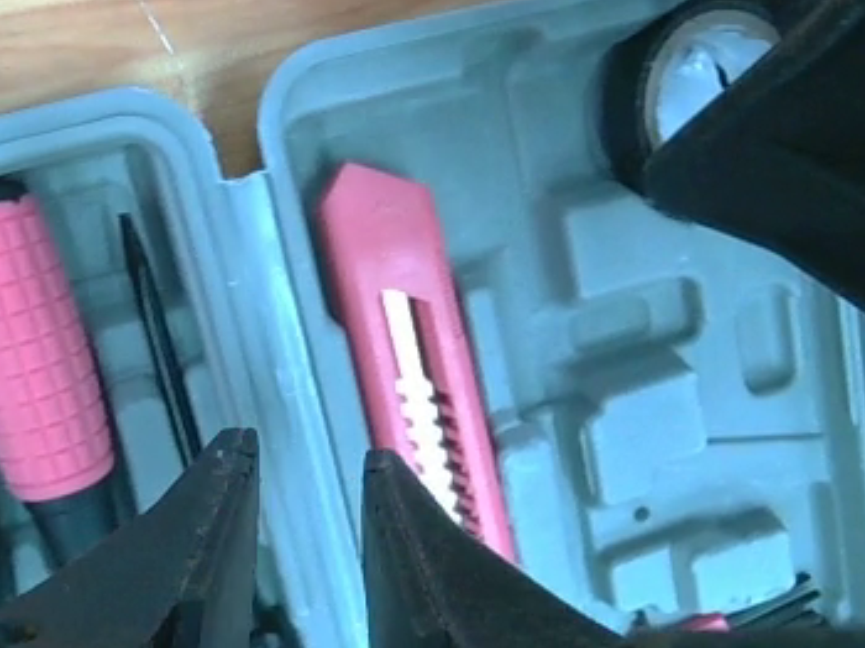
Operator: Which half of the picture would contain the screwdriver @ 3,285, left or right, after a flip that keeps the top and bottom edges where they are?
Robot: Right.
Operator: In the picture, is moving to the case @ 710,434 from the centre a move away from or towards the left edge?
Robot: Away from.
Operator: Is the claim 'the case @ 710,434 is not on the right side of the photo' correct?
Robot: No.
